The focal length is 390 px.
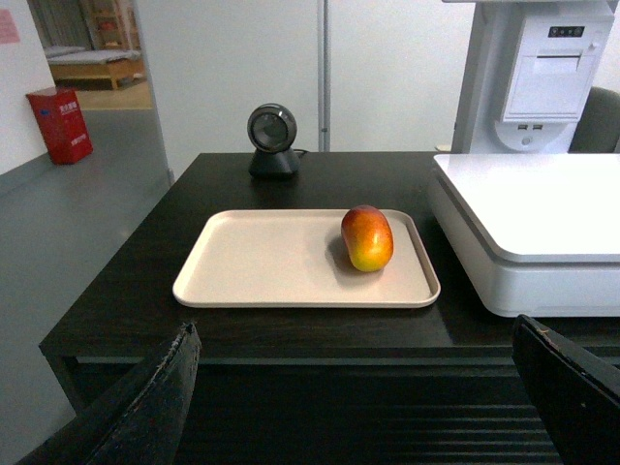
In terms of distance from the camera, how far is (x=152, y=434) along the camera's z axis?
6.7cm

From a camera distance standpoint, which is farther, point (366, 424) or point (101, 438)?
point (366, 424)

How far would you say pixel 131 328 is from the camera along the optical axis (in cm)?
40.5

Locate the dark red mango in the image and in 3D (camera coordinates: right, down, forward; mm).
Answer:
(367, 237), at (56, -4, 456)

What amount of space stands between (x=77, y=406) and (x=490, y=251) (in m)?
0.469

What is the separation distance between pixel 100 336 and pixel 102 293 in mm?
77

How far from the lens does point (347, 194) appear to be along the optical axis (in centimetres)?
68.4

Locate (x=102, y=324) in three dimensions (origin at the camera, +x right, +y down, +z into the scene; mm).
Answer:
(-229, 88, 411)

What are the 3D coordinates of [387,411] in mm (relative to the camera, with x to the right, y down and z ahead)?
(71, 179, 410)

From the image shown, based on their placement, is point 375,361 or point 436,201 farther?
point 436,201

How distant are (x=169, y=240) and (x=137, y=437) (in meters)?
0.526

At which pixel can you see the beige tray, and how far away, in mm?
(263,272), 482 mm

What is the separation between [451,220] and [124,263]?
1.391 feet

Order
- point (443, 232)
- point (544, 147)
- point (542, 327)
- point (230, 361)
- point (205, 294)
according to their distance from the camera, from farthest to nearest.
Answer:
1. point (544, 147)
2. point (443, 232)
3. point (205, 294)
4. point (230, 361)
5. point (542, 327)

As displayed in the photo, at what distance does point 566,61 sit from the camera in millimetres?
562

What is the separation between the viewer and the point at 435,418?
16.30 inches

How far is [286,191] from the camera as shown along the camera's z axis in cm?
69.7

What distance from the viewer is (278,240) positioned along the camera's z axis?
54.6cm

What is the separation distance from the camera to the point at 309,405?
0.407 m
